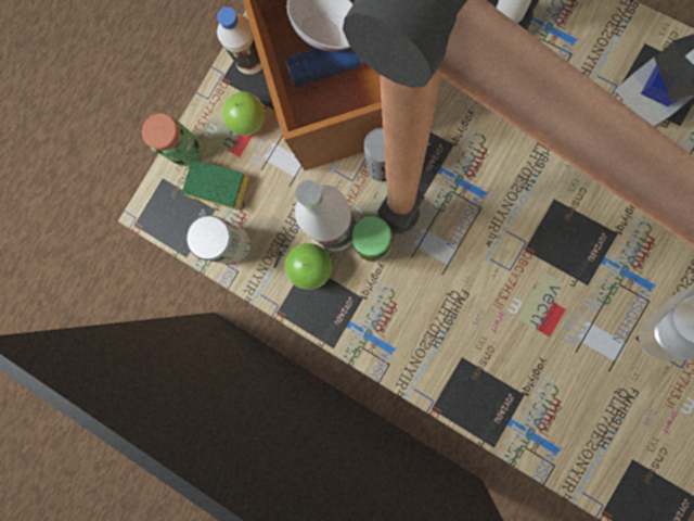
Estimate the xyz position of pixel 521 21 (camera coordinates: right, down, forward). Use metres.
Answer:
(0.301, -0.413, 0.779)

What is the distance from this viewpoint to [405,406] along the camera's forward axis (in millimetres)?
1607

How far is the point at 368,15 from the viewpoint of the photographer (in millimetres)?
206

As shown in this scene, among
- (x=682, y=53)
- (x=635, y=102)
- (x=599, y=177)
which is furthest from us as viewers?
(x=635, y=102)

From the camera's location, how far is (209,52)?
1767 millimetres

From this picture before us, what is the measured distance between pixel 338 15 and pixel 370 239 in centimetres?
41.4

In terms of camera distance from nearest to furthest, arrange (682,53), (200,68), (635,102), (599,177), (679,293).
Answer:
(599,177) < (679,293) < (682,53) < (635,102) < (200,68)

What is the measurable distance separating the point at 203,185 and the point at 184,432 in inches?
17.10

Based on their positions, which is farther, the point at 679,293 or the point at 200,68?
the point at 200,68

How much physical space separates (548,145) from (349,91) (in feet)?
2.066

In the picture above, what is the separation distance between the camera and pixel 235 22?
0.726m

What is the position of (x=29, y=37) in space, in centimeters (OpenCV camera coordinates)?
(-129.4, -90.9, 183.7)

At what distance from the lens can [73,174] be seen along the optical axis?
1.778 m

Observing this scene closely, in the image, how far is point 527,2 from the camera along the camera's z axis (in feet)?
2.375

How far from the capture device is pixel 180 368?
1026 millimetres

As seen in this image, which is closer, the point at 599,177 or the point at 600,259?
the point at 599,177

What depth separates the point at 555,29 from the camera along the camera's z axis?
80.8 cm

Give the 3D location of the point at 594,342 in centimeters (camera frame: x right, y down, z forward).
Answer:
(42.0, 13.9, 76.3)

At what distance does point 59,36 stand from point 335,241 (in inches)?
72.63

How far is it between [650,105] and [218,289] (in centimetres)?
141.6

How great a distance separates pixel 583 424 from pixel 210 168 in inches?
30.67

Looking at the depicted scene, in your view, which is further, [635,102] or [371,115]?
[635,102]

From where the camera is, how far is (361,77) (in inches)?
32.59
